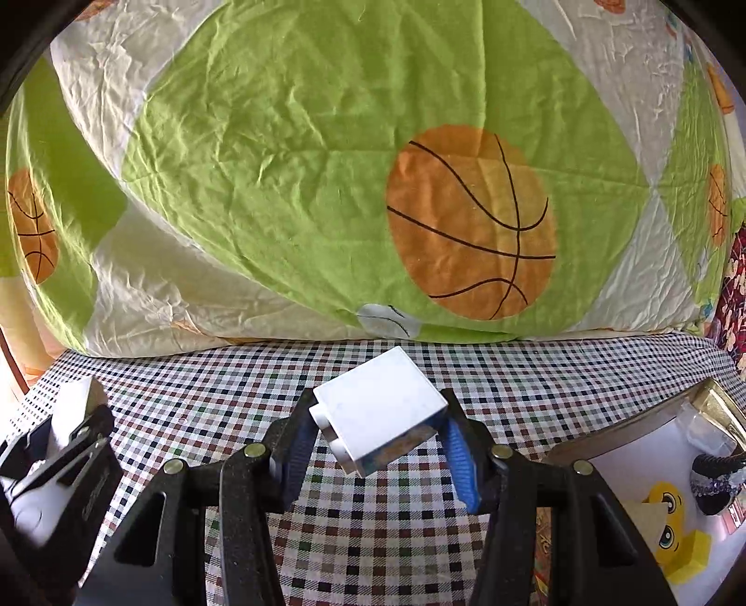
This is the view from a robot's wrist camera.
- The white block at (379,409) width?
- 4.2 centimetres or so.
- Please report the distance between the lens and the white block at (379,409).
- 9.3 centimetres, roughly.
